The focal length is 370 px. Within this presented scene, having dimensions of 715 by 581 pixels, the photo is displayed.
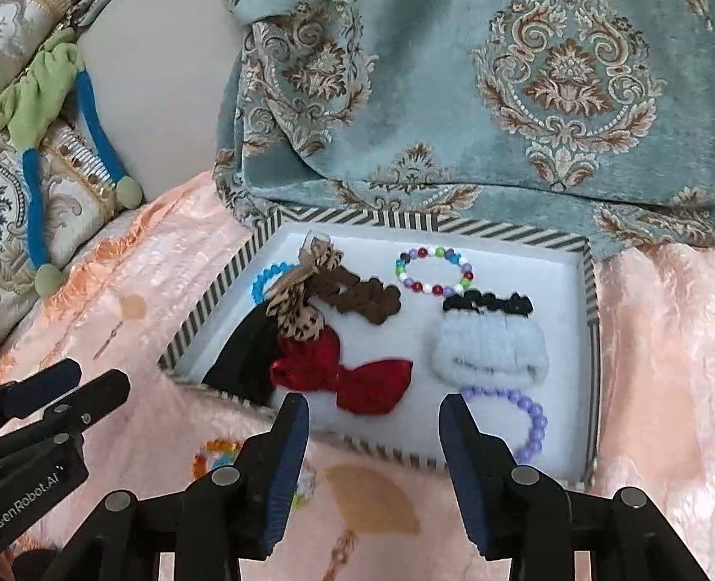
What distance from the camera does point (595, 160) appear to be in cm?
33.1

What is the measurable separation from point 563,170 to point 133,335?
516mm

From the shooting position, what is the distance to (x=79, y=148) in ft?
2.086

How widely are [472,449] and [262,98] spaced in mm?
482

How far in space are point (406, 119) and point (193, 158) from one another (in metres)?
0.435

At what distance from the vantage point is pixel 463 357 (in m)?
0.234

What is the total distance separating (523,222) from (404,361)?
0.215 m

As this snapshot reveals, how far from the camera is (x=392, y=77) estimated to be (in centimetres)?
38.4

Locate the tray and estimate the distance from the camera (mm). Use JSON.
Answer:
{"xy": [592, 304], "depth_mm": 247}

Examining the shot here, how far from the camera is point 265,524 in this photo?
6.3cm

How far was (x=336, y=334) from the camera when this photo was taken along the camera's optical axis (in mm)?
302

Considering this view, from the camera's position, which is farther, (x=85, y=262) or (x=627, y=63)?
(x=85, y=262)

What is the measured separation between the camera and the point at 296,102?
1.408ft

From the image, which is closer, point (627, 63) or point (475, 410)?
point (475, 410)

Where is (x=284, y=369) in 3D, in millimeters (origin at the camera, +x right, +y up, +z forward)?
(-52, -55, 258)

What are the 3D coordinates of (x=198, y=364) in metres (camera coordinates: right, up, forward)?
(-0.146, -0.066, 0.317)

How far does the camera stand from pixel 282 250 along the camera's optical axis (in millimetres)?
413

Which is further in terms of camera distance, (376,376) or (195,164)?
(195,164)
